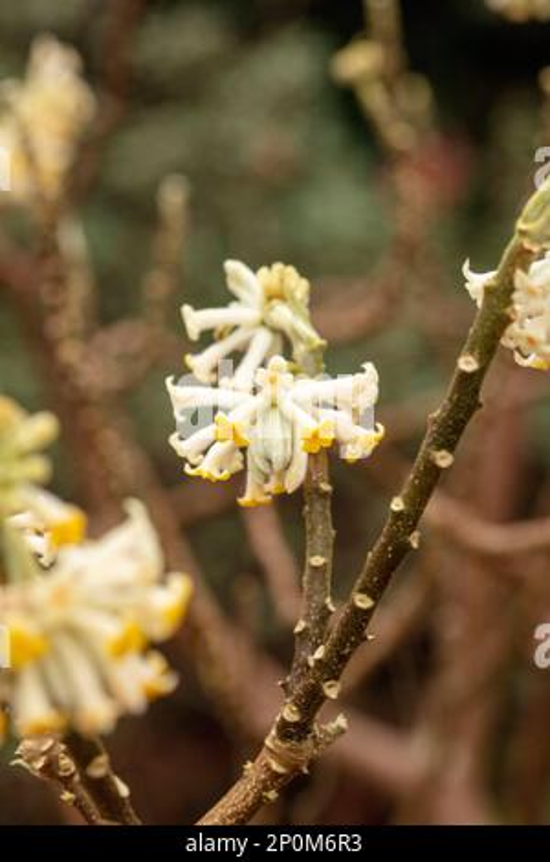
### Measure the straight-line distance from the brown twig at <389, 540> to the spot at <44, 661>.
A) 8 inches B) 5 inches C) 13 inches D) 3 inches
D)

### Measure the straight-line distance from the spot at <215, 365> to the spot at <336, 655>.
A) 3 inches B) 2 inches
A)

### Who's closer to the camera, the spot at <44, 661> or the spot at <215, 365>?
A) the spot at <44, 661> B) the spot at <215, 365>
A)

